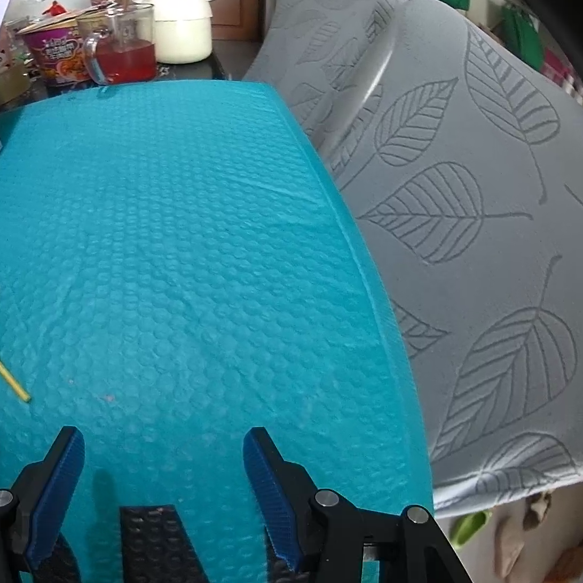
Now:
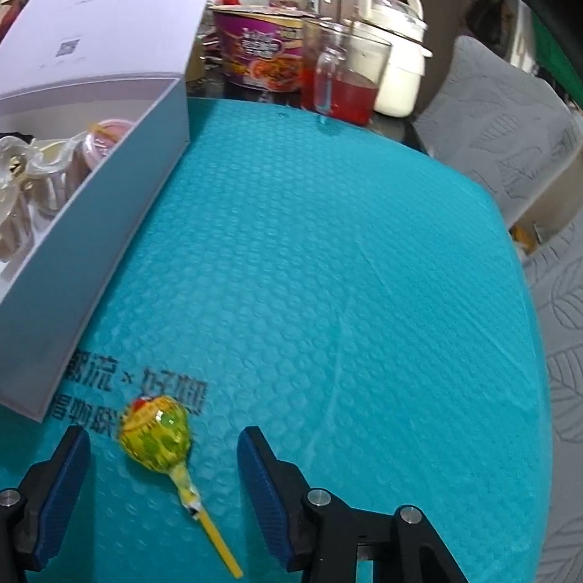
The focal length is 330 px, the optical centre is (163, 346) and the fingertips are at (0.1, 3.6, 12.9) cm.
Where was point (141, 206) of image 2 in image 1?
out of view
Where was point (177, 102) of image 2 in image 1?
out of view
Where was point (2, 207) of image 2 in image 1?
out of view
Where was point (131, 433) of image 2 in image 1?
out of view
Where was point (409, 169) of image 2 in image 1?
[183, 96]
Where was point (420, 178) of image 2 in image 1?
[193, 99]
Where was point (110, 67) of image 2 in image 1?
out of view
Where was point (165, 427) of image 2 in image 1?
out of view
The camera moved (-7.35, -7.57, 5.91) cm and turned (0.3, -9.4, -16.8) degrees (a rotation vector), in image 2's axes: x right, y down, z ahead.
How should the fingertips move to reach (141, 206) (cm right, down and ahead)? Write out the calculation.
Same point in image 1: out of view, so can't triangulate
Depth by eye ≈ 17.4 cm
Right of the camera ≈ -1.2 cm
Down from the camera ≈ -7.9 cm
Offset = (right, down, depth) − fingertips = (-1.2, -7.9, 17.4) − (0.1, 3.6, 12.9) = (-1.3, -11.5, 4.5) cm
Between the fingers? no
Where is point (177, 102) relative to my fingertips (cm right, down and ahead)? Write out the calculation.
Same point in image 1: out of view, so can't triangulate
Depth by eye ≈ 17.3 cm
Right of the camera ≈ 0.9 cm
Down from the camera ≈ -16.0 cm
Offset = (right, down, depth) − fingertips = (0.9, -16.0, 17.3) − (0.1, 3.6, 12.9) = (0.8, -19.6, 4.4) cm
Between the fingers? no
